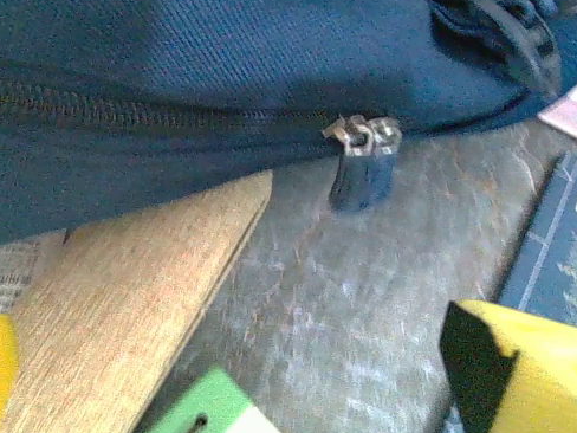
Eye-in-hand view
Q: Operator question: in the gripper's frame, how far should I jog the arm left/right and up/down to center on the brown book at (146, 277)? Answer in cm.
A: Move 3.1 centimetres to the left and 4.7 centimetres down.
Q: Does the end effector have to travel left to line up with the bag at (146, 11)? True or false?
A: true
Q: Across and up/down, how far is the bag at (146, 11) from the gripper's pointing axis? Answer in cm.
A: The alignment correction needed for the bag at (146, 11) in the gripper frame is 1.6 centimetres to the left and 5.8 centimetres up.
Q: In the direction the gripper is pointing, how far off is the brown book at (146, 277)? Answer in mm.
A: Approximately 69 millimetres.
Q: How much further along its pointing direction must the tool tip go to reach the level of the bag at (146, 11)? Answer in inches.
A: 0.8 inches along the approach axis.
